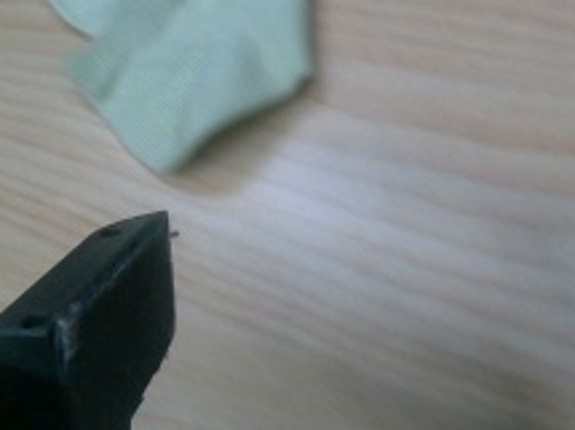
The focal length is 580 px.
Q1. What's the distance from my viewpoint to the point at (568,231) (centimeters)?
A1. approx. 13.5 centimeters

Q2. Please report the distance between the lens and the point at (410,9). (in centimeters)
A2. approx. 18.0 centimeters

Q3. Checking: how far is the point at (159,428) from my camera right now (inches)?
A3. approx. 5.4 inches

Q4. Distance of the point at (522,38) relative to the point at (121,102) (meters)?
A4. approx. 0.122 meters

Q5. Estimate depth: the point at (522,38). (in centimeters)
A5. approx. 16.4 centimeters

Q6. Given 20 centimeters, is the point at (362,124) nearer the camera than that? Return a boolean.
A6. true

